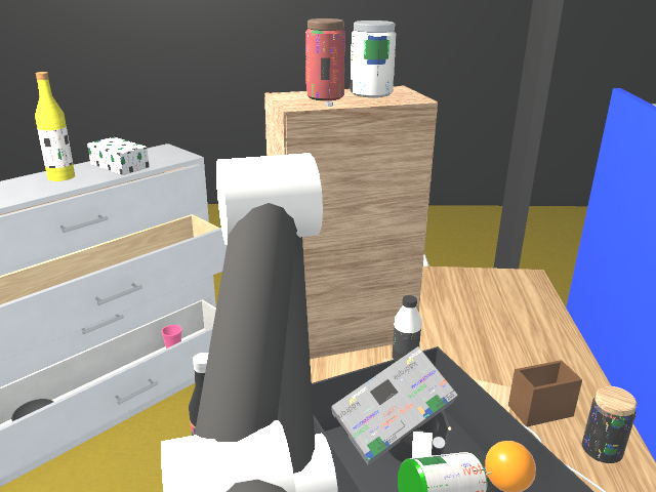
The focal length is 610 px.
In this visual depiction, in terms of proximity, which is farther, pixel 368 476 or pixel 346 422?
pixel 368 476

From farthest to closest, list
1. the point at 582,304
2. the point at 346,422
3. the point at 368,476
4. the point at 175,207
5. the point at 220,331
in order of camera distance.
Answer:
the point at 175,207, the point at 582,304, the point at 368,476, the point at 346,422, the point at 220,331

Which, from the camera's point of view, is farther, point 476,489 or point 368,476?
point 368,476

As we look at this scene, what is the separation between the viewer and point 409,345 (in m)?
1.264

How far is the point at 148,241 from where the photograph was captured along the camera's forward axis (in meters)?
1.990

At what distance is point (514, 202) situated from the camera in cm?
274.3

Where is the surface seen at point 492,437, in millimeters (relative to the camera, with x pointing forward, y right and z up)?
(1052, 285, -332)

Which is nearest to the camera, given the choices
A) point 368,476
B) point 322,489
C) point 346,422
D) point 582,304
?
point 322,489

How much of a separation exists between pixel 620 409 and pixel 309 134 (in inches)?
28.10

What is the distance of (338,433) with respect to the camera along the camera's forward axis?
1120 mm

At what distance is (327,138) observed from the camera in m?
1.122

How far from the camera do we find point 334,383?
42.73 inches

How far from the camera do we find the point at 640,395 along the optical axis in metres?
1.318

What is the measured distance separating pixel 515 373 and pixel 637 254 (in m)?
0.443

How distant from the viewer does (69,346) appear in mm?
1830

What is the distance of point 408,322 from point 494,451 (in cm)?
37.3

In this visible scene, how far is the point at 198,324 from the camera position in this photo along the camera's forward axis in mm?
2246

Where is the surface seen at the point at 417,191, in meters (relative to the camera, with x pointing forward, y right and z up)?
(1.229, 0.182, 0.111)

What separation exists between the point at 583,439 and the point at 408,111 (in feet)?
2.225

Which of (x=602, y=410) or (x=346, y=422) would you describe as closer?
(x=346, y=422)

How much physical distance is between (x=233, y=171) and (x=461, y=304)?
0.976 metres

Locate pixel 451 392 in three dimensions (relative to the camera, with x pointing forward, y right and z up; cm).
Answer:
(98.1, 20.0, -23.6)

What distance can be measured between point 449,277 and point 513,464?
2.689 ft
